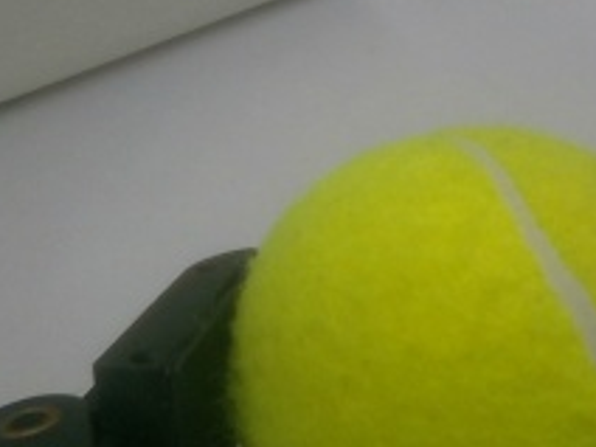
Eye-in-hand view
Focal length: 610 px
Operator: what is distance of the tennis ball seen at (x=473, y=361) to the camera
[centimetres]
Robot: 5.9 cm from the camera.
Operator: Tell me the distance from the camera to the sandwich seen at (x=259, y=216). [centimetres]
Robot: I don't see a sandwich.
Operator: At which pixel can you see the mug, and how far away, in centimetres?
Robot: There isn't a mug in this view.
